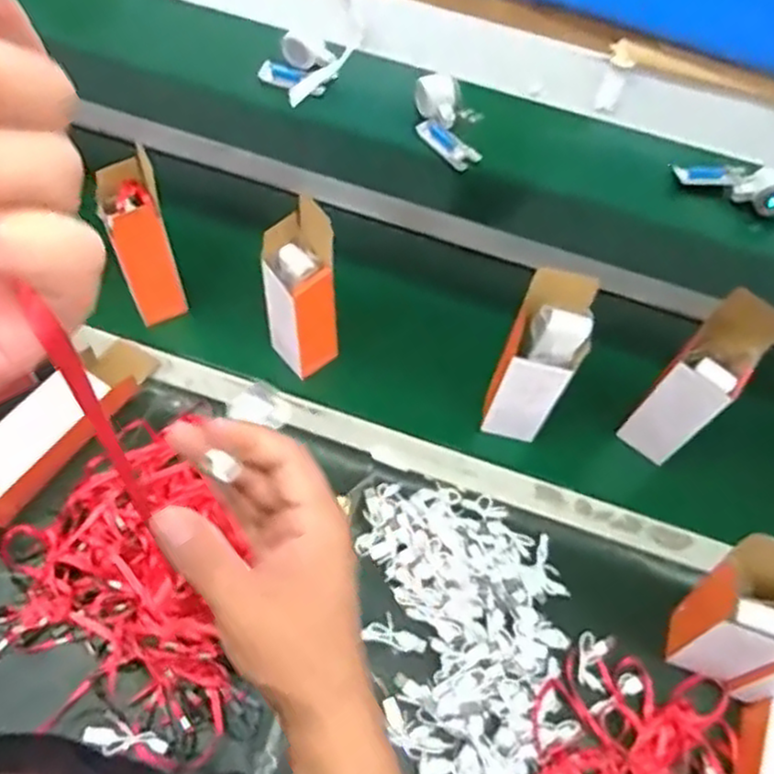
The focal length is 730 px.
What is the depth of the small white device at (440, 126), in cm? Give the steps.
Edge pixels: (429, 73), (460, 172)
True span ≈ 15.5 cm
Span in pixels = sqrt((460 - 429)^2 + (172 - 73)^2) = 104 px
Depth = focal length * true span / span in pixels = 730 * 15.5 / 104 = 108.8 cm
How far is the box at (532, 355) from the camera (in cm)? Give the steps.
Edge pixels: (577, 273), (510, 439)
True span ≈ 19.2 cm
Span in pixels = sqrt((577 - 510)^2 + (439 - 273)^2) = 179 px
Depth = focal length * true span / span in pixels = 730 * 19.2 / 179 = 78.3 cm
